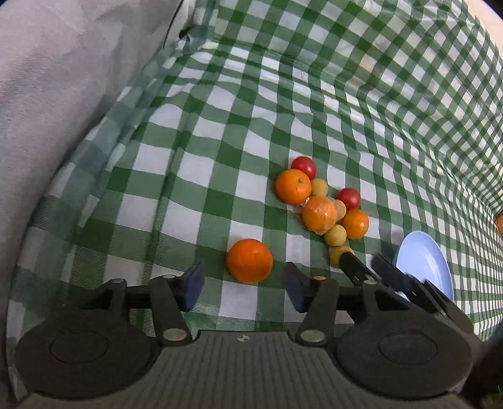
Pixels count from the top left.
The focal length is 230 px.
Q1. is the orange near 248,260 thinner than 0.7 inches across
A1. no

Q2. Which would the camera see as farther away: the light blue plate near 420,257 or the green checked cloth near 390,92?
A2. green checked cloth

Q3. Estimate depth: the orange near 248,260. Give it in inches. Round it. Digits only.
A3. 7

